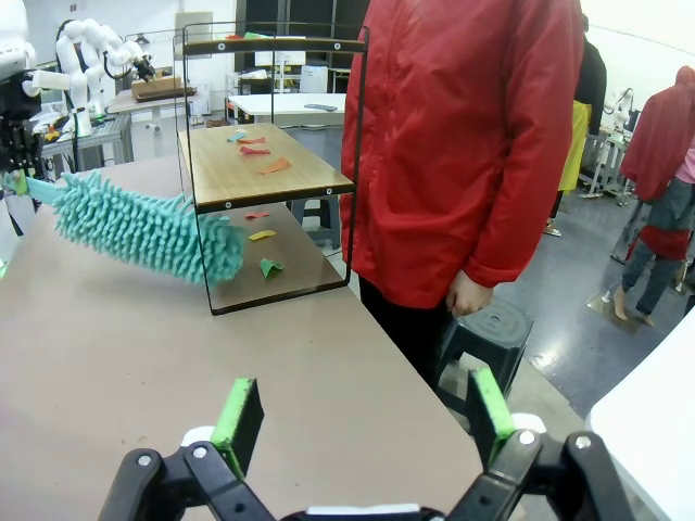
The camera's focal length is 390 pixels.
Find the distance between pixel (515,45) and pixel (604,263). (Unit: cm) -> 247.6 cm
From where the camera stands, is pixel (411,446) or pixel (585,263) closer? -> pixel (411,446)
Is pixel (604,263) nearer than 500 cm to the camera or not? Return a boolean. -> true
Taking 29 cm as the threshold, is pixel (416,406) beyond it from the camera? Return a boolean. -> true
